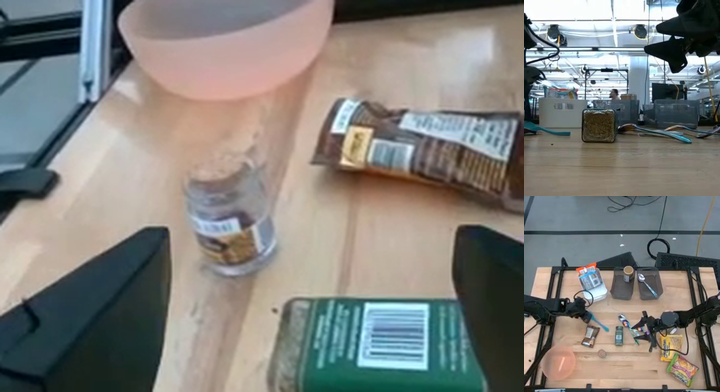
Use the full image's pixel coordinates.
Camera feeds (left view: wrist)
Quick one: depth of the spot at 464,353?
21.4 cm
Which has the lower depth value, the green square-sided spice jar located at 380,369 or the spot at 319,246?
the green square-sided spice jar located at 380,369
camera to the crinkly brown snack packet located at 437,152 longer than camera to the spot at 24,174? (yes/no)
no
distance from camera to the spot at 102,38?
54.8 cm
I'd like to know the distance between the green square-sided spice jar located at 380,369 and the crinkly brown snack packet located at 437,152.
16.2 cm
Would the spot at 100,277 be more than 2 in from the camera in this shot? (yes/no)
yes
